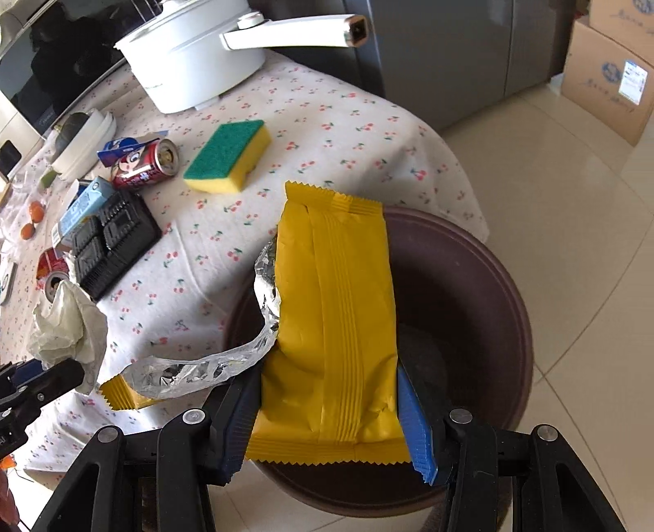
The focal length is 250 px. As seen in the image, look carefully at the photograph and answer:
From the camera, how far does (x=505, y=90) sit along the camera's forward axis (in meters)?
0.548

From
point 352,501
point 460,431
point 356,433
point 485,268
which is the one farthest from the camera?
point 485,268

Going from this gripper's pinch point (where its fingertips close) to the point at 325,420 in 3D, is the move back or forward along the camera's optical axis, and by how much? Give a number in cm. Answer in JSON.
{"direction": "back", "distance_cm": 3.4}

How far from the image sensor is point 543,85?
2.045 feet

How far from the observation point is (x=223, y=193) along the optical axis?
264 mm

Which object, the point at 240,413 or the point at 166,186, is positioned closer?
the point at 240,413

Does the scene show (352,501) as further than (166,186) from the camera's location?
No

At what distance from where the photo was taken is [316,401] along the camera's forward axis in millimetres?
96

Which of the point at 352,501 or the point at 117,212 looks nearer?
the point at 352,501

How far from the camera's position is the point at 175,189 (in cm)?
29.0

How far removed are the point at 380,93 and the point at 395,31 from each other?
12.0cm

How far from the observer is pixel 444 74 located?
1.444 feet

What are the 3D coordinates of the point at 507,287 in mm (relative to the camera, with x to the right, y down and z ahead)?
(153, 12, 213)

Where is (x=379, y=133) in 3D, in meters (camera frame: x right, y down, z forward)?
(0.050, -0.136, 0.258)

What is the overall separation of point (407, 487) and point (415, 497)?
1.7 cm

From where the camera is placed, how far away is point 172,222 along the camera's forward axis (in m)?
0.265

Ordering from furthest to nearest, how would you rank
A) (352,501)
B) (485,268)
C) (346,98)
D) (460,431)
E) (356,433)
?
(346,98) > (485,268) > (352,501) > (356,433) > (460,431)

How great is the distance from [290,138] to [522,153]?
0.561 metres

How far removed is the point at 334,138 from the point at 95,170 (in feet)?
1.538

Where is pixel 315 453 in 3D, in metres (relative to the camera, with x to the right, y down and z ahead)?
(-0.004, 0.069, 0.097)

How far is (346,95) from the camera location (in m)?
0.300

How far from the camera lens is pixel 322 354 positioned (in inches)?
3.89

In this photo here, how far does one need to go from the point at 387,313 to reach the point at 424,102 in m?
0.535

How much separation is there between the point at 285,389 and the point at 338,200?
0.086m

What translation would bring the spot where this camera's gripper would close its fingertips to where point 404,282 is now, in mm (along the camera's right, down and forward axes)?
(93, -26, 222)

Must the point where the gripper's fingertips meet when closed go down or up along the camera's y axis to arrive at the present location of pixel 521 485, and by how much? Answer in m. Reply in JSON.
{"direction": "down", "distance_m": 0.024}

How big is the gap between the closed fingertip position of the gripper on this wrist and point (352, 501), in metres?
0.140
